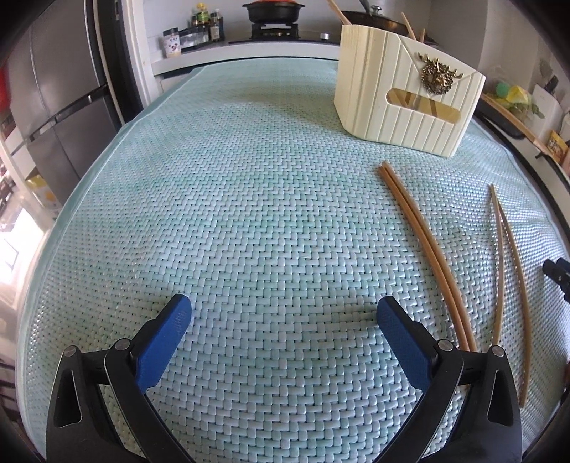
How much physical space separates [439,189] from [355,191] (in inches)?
3.62

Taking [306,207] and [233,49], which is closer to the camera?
[306,207]

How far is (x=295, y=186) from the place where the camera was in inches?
6.57

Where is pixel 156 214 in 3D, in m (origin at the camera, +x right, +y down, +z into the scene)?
(-0.099, -0.017, 0.152)

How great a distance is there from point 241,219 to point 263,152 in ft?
0.270

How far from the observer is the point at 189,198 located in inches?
6.34

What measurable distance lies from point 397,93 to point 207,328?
251 millimetres

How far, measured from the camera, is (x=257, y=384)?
0.292 feet

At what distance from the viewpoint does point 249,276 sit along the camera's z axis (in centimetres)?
12.4

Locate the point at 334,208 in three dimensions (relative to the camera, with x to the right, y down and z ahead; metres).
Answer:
(0.037, -0.020, 0.154)

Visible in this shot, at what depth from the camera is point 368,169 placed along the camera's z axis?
0.603ft

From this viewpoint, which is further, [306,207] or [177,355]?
[306,207]

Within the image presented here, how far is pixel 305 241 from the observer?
0.139m

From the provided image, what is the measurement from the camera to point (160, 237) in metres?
0.139

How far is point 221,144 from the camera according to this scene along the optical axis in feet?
0.679

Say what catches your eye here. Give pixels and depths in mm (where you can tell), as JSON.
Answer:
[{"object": "fridge", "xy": [46, 89]}, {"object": "woven teal mat", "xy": [249, 213], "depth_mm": 152}, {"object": "cream ribbed utensil holder", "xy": [402, 93], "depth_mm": 160}, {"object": "black pot", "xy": [274, 11]}]

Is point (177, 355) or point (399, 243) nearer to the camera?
point (177, 355)

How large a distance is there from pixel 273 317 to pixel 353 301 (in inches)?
1.76
